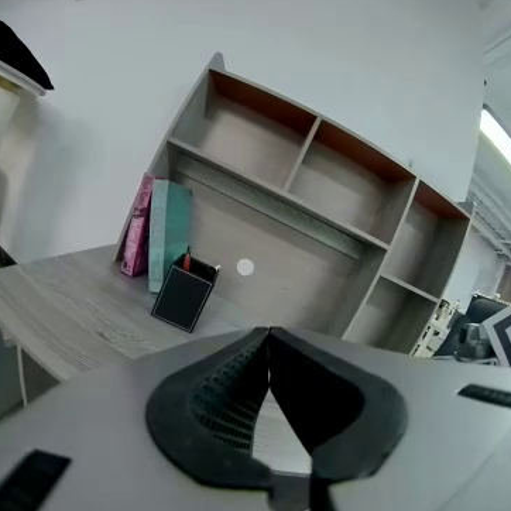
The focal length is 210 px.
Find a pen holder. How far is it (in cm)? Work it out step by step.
Pixel: (185, 291)
Opposite edges: (163, 283), (205, 301)
Apparent size = √((205 - 163)² + (301 - 283)²) = 46 px
True size ≈ 8.3 cm
Depth = focal length × true size / apparent size = 210 × 8.3 / 46 = 37.9 cm
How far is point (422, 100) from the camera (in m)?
0.616
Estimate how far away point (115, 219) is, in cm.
58.9
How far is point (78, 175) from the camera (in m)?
0.573
